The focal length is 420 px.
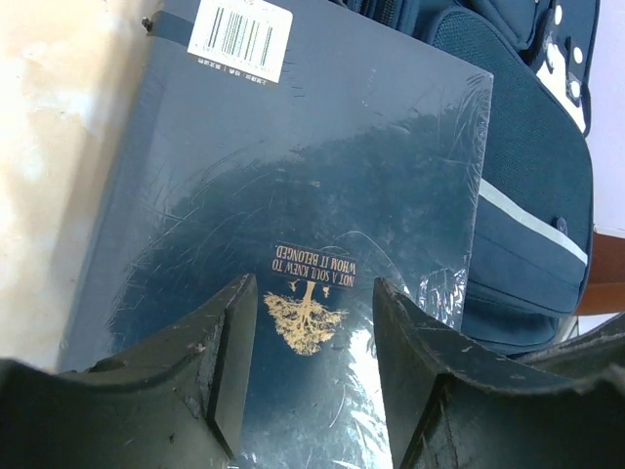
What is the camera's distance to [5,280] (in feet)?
0.439

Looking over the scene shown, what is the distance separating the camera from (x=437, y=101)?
0.188 metres

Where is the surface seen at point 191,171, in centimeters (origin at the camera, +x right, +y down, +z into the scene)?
(-4.3, -2.2, 14.9)

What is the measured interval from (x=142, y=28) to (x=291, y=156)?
0.078 m

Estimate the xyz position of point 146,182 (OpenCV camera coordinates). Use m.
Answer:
(-0.057, -0.018, 0.144)

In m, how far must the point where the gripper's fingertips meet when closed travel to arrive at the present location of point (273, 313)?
0.019

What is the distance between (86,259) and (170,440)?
0.094 metres

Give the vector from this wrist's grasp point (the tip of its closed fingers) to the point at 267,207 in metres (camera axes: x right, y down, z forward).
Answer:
(-0.017, -0.029, 0.009)

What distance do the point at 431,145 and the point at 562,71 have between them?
243 mm

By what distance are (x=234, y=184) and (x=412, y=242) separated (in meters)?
0.078

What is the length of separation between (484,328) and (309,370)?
155mm

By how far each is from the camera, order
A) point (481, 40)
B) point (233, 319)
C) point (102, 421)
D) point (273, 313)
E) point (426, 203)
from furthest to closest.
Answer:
point (481, 40), point (426, 203), point (273, 313), point (233, 319), point (102, 421)

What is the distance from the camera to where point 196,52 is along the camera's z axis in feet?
0.492

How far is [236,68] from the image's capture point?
15.5 cm

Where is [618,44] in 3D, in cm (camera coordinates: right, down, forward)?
(44.4, -27.6, 60.5)

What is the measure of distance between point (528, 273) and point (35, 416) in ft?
0.977

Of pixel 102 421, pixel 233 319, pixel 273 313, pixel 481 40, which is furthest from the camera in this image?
pixel 481 40

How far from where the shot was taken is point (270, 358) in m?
0.155

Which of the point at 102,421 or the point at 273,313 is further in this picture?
the point at 273,313

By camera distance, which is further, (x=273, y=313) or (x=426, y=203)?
(x=426, y=203)

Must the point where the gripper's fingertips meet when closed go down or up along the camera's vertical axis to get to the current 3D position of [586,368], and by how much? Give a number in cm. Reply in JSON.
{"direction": "down", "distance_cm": 3.8}

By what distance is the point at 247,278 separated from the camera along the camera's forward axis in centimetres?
13.8

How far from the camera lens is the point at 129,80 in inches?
6.34

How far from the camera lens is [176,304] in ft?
0.473

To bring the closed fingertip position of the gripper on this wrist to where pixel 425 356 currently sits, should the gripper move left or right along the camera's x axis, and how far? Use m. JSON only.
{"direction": "right", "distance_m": 0.022}

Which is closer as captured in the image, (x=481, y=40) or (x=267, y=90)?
(x=267, y=90)

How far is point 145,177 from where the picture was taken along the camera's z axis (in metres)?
0.144
